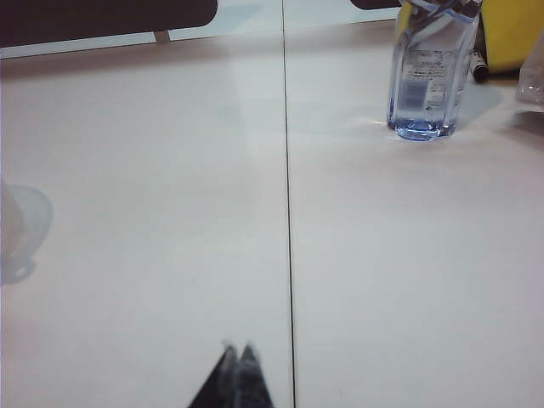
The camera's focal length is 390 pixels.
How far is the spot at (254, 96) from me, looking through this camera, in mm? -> 454 millimeters.
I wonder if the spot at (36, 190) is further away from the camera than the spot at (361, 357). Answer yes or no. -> yes
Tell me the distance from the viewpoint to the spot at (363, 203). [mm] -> 295 millimeters or so.
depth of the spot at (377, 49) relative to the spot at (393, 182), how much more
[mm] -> That's about 215 millimeters.
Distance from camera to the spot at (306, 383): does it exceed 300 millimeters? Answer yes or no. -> no
